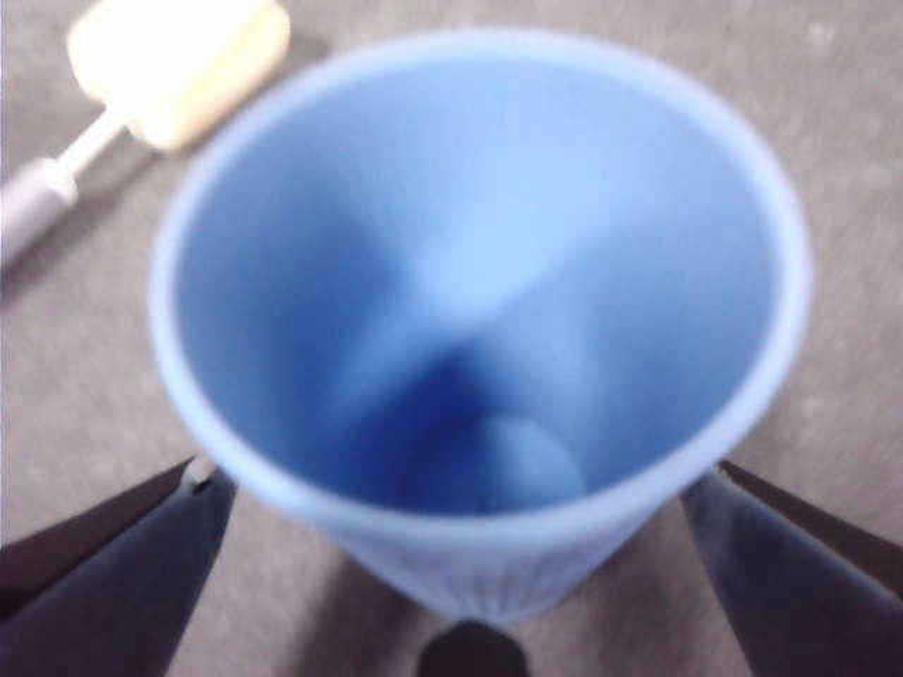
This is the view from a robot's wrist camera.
Could you tell me how far to the left or right the cup is from the fingers? A rough figure will do. right by 4 mm
How far above or below the gripper's pointing line is the handle in the wrist camera image? A rough figure will do. up by 40 mm
Can you see if the handle is left of the fingertips? Answer yes or no. yes
how far ahead along the gripper direction is the handle
A rough figure will do. 105 mm
What advance is still needed to bring the fingertips level with the cup? A rough figure will do. 17 mm
